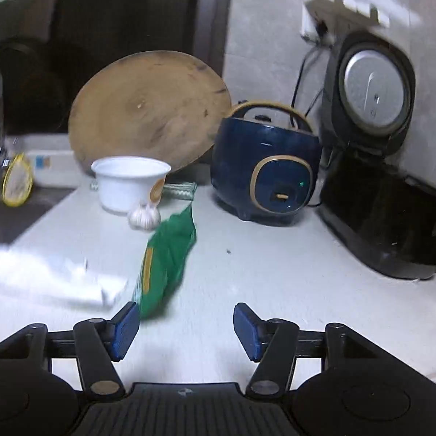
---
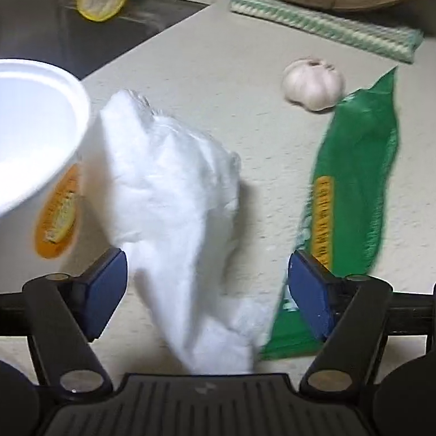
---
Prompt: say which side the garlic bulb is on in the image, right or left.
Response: Right.

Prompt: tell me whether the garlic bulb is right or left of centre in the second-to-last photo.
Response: Left.

